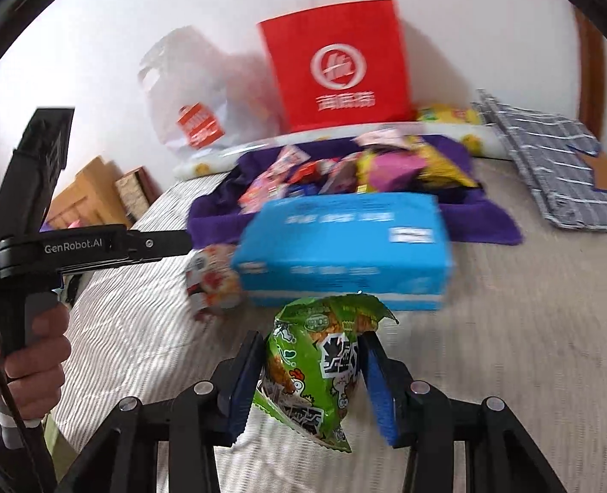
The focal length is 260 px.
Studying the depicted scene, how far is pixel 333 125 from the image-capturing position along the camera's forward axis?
444mm

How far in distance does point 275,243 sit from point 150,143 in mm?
744

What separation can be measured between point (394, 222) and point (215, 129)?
426 mm

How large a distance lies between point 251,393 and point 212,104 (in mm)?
489

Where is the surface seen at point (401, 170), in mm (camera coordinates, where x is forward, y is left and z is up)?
(224, -89, 71)

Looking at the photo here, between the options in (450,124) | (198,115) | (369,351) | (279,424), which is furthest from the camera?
(198,115)

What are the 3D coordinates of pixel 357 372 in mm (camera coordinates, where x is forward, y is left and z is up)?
(105, -24, -55)

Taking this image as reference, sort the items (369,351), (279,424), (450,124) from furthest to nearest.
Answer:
(450,124) > (279,424) > (369,351)

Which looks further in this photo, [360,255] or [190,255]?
[190,255]

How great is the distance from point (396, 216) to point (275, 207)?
0.337 ft

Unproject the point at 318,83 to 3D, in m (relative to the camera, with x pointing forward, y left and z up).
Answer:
(0.396, -0.023, 0.286)

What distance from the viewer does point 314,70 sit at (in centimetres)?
37.9

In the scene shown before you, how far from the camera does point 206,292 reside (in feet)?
0.59

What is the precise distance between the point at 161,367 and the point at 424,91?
0.62 m

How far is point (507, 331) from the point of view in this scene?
0.483ft

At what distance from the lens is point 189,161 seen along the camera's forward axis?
50.7 centimetres

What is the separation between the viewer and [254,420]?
0.489 ft

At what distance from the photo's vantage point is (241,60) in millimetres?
466

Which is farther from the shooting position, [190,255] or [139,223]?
[139,223]

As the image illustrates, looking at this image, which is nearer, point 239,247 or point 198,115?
point 239,247

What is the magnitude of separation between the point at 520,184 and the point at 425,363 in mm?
321

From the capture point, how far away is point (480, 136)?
329 mm

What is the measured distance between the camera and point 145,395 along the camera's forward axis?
17.6 centimetres
